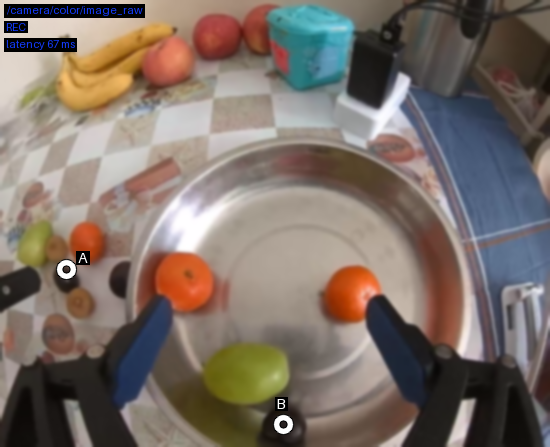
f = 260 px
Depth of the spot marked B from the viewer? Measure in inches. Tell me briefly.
Around 4.8 inches.
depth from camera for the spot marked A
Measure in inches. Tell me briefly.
6.9 inches from the camera.
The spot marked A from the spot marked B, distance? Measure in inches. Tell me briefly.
approx 8.4 inches
